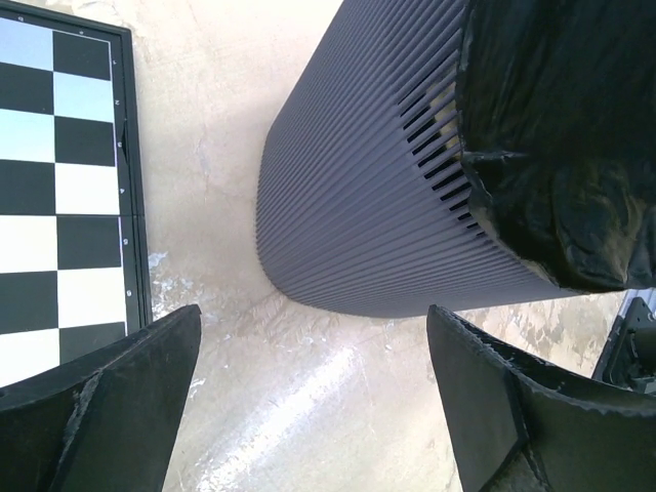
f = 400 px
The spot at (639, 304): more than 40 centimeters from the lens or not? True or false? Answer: True
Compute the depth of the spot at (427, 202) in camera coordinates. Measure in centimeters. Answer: 17.0 centimeters.
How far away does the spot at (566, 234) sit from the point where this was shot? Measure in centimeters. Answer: Depth: 14.6 centimeters.
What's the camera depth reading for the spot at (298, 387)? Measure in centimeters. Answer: I'd say 32.0 centimeters.
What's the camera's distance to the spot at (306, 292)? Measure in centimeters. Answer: Roughly 31.1 centimeters.
